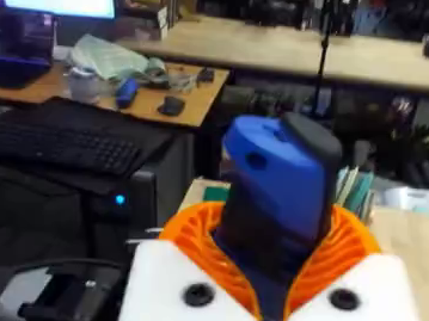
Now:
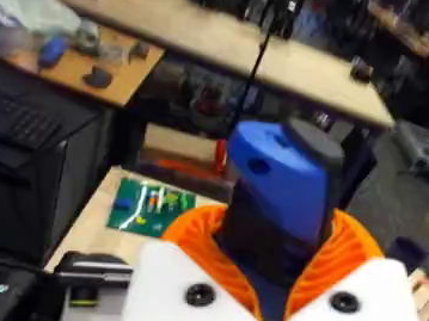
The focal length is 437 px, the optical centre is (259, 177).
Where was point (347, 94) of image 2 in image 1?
[424, 74]
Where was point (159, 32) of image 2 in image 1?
[221, 56]
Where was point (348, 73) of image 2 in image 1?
[421, 53]
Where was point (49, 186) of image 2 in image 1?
[146, 219]
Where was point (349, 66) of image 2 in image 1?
[420, 46]
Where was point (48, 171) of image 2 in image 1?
[142, 204]
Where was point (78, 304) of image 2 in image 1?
hidden
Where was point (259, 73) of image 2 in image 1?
[326, 71]
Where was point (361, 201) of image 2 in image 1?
out of view
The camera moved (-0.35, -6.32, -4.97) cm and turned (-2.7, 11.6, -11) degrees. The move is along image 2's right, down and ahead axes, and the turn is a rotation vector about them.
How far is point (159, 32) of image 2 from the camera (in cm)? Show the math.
Match in image 1: (221, 56)
Lens distortion: small
Corrected for the turn = (221, 56) rotated by (2.7, -11.6, 11) degrees = (156, 15)
Parallax in y = 15 - 32 = -17 px
Pixels from centre = 15 - 177 = -162 px
Depth = (focal length × move down - pixels from centre × move ahead) / parallax = (437 × (-6.32) - (-162) × (-4.97)) / (-17) = (-2761.84 - 805.14) / (-17) = -3566.98 / (-17) = 209.8 cm
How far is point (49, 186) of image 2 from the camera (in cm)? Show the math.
Match in image 1: (146, 219)
Lens distortion: small
Corrected for the turn = (146, 219) rotated by (2.7, -11.6, 11) degrees = (41, 168)
Parallax in y = 168 - 186 = -18 px
Pixels from centre = 168 - 177 = -9 px
Depth = (focal length × move down - pixels from centre × move ahead) / parallax = (437 × (-6.32) - (-9) × (-4.97)) / (-18) = (-2761.84 - 44.73) / (-18) = -2806.57 / (-18) = 155.9 cm
